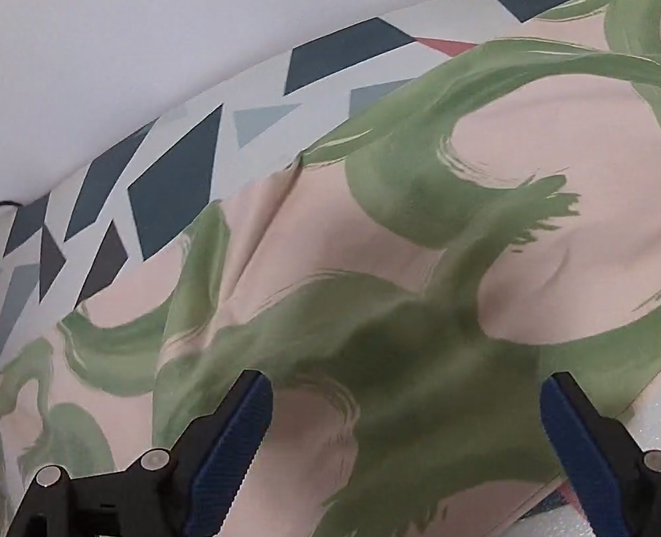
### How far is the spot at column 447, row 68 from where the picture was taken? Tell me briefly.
The z-distance from the camera to the spot at column 447, row 68 is 8.5 inches.

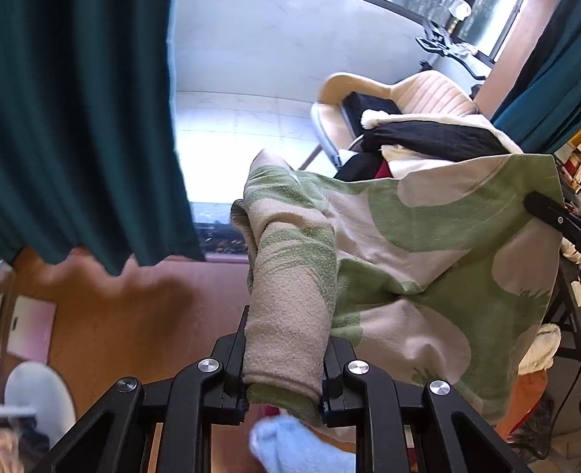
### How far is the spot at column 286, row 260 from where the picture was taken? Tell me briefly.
The z-distance from the camera to the spot at column 286, row 260 is 3.9 inches.

